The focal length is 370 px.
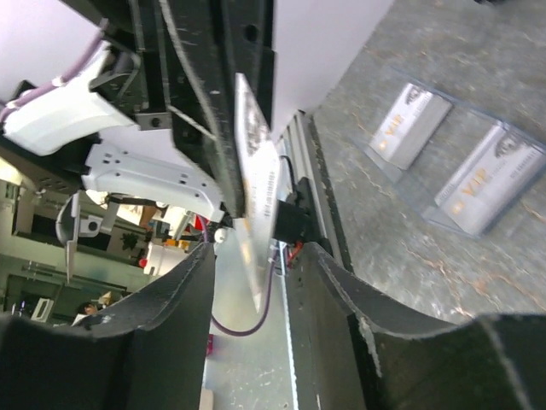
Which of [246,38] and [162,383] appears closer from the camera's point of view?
[162,383]

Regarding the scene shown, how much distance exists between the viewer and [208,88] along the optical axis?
158mm

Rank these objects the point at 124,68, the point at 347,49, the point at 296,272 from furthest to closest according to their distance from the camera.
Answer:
the point at 347,49, the point at 296,272, the point at 124,68

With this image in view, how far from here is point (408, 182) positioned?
0.430 metres

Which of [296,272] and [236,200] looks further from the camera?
[296,272]

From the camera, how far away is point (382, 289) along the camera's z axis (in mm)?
412

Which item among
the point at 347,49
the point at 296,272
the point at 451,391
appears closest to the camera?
the point at 451,391

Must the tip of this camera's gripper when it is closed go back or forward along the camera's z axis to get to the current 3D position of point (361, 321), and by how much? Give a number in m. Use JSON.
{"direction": "back", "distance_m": 0.079}

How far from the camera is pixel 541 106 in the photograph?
1.034 feet

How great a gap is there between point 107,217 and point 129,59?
2.491 ft

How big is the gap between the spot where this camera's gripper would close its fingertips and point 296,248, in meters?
0.444

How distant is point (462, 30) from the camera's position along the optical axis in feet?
1.404

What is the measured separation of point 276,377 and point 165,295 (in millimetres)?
508

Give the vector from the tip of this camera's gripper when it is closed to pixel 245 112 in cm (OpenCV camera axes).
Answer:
(-0.6, -5.7, 0.8)

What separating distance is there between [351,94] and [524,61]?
0.982ft

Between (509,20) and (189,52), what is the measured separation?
0.366m

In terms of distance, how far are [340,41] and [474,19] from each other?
32.9cm

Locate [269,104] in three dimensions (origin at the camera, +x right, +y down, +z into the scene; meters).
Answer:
(-0.002, -0.058, 0.214)

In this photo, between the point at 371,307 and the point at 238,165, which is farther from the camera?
the point at 238,165

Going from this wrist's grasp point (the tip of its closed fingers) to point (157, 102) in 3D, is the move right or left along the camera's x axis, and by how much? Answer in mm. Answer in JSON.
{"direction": "left", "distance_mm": 61}

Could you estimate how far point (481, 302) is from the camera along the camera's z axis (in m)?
0.306

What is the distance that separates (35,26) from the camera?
619 millimetres

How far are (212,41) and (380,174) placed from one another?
36.0 centimetres

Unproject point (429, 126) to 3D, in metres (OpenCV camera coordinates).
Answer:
(0.175, -0.087, 0.416)

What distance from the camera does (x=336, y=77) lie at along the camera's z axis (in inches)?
30.00

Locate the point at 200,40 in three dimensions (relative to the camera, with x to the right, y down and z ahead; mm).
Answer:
(-32, -72, 161)

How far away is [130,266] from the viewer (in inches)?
182.83
